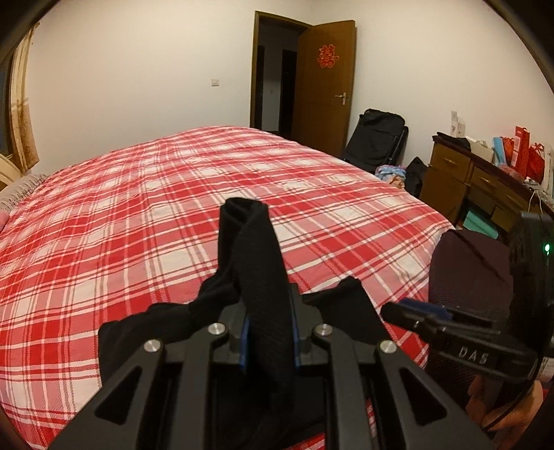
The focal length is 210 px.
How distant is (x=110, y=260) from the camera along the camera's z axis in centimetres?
28.3

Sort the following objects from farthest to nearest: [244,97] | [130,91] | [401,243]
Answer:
[244,97], [130,91], [401,243]

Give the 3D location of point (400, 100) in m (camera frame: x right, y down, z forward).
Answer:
(1.277, -1.334, 1.481)

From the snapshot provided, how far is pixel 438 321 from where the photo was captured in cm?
10.0

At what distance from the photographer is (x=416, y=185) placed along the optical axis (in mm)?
1357

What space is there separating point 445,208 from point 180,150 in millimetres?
1590

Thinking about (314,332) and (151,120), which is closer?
(314,332)

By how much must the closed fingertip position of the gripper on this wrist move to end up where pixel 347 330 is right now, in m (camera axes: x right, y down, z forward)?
(0.083, 0.067, 0.071)

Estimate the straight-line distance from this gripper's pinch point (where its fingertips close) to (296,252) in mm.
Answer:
190

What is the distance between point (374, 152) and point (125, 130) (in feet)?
8.009

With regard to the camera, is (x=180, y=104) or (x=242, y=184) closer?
(x=242, y=184)

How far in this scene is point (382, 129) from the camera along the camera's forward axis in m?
1.740

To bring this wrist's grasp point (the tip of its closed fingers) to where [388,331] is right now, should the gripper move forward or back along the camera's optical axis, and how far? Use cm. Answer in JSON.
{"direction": "forward", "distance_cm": 8.5}

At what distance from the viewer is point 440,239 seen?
349 mm

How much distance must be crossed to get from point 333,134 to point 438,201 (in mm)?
1652

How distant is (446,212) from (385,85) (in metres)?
1.476

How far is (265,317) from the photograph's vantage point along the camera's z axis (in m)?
0.089

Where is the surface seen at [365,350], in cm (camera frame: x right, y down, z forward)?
(3.7, 4.4, 6.7)

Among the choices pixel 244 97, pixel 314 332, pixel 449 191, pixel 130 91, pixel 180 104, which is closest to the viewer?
pixel 314 332

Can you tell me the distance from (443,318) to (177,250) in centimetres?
33.4

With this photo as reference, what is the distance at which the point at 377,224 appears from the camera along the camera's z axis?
390mm

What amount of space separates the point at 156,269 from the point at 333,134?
2608 millimetres

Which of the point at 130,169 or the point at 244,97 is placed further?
the point at 244,97

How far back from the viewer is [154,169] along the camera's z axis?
0.625 meters

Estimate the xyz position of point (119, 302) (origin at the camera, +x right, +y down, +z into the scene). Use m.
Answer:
(-0.201, 0.089, 0.220)

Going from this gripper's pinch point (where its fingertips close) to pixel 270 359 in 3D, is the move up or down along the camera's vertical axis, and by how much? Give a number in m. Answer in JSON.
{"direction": "down", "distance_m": 0.018}

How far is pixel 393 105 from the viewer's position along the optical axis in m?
1.574
